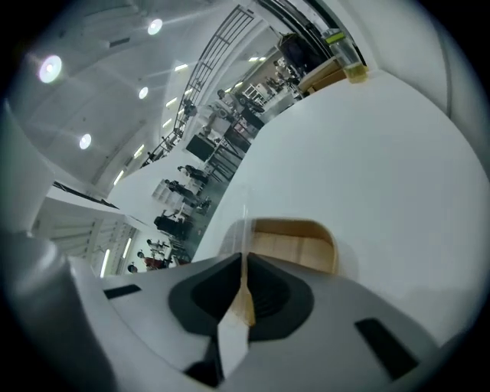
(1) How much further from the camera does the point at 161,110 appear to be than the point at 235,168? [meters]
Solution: 1.27
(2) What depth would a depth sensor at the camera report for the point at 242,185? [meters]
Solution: 0.41
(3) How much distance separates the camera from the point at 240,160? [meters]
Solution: 2.72
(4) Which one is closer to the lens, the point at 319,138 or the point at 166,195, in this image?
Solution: point at 319,138
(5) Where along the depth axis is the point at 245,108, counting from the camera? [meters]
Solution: 2.41
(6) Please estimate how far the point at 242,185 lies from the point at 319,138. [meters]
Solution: 0.28
